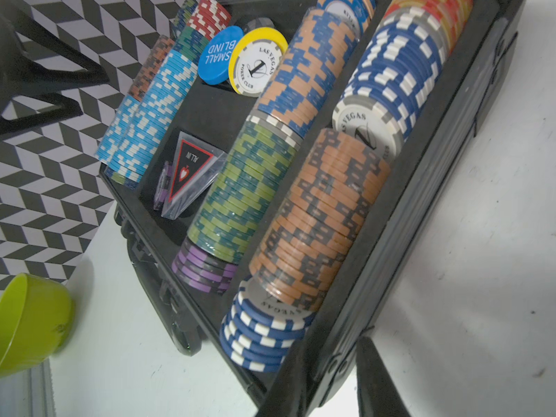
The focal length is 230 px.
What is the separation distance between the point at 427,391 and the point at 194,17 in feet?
1.159

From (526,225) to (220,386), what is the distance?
0.760 ft

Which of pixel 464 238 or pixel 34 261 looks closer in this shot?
pixel 464 238

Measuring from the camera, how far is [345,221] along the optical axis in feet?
0.321

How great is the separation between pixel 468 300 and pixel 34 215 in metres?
0.562

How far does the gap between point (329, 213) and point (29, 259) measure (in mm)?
542

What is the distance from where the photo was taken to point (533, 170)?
0.355 feet

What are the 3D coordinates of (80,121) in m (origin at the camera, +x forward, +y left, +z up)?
(0.416, 0.308, 0.128)

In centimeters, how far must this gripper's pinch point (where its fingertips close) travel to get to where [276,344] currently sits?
1.8

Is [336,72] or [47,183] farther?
[47,183]

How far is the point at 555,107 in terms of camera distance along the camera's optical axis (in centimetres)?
10.9

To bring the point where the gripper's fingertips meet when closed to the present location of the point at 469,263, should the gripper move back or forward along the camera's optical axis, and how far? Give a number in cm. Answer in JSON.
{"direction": "forward", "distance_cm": 2.1}

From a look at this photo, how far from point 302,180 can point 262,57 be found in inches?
5.05

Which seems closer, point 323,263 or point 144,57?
point 323,263

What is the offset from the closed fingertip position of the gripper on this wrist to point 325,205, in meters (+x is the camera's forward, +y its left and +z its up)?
(0.006, -0.004, 0.054)

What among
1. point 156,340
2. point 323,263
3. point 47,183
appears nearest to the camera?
point 323,263

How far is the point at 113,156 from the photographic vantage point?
266 millimetres

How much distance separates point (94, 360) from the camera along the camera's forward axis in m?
0.307

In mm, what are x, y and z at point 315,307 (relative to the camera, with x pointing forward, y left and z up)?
(102, -17, -41)

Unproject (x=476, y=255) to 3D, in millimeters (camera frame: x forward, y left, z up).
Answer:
(112, -107, -23)

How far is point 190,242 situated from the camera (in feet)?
0.502

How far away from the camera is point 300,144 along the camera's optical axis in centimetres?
14.0

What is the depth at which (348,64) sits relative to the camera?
0.134m

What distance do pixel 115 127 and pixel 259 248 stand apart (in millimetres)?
253

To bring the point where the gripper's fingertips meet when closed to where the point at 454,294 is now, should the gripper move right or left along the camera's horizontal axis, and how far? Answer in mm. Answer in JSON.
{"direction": "right", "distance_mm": 78}

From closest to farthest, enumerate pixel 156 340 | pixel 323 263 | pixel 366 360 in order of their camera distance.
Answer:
1. pixel 366 360
2. pixel 323 263
3. pixel 156 340

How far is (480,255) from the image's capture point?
0.365 feet
